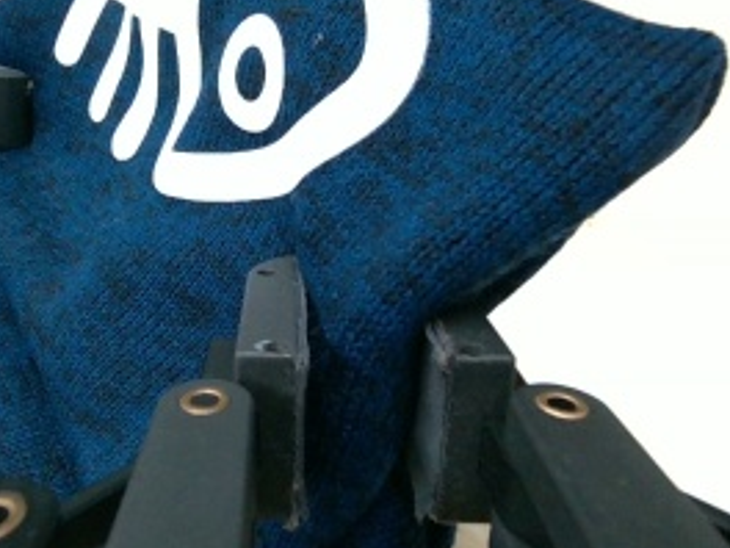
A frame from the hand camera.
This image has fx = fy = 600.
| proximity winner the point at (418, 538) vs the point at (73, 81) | the point at (418, 538) |
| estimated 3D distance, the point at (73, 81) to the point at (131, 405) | 10.5 cm |
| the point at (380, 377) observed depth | 8.5 cm |
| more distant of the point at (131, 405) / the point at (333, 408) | the point at (131, 405) |
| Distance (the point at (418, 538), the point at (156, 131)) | 11.2 cm |
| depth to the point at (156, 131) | 14.8 cm |
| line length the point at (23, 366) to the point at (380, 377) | 10.4 cm |
